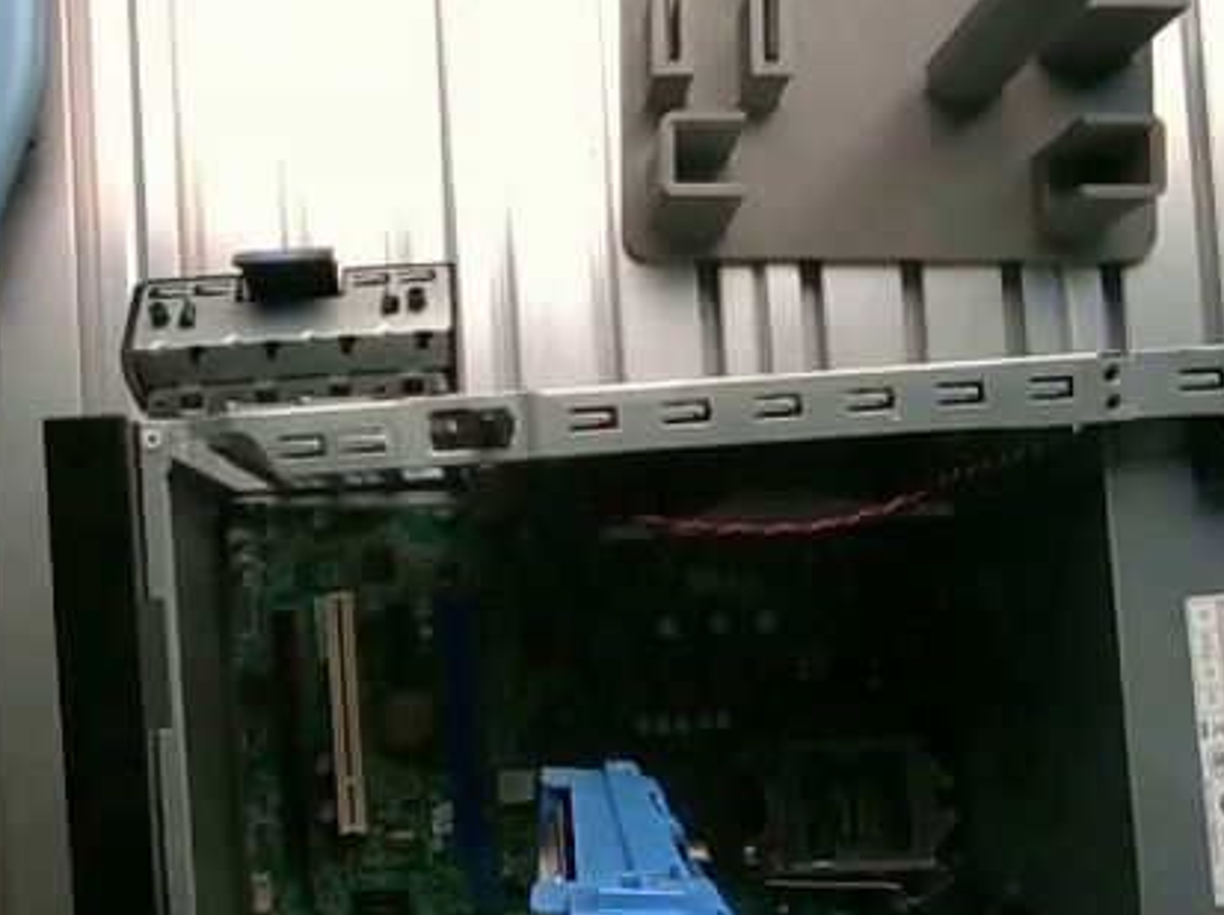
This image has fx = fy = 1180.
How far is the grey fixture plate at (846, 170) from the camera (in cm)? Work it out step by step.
Actual size ≈ 20.5 cm
Edges: (623, 57), (1148, 57)
Size in the image = 1148 − 623 = 525 px
Depth = focal length × actual size / size in the image = 1180 × 20.5 / 525 = 46.1 cm
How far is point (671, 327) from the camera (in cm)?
45.0
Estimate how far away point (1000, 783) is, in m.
0.371
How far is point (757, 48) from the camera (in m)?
0.424
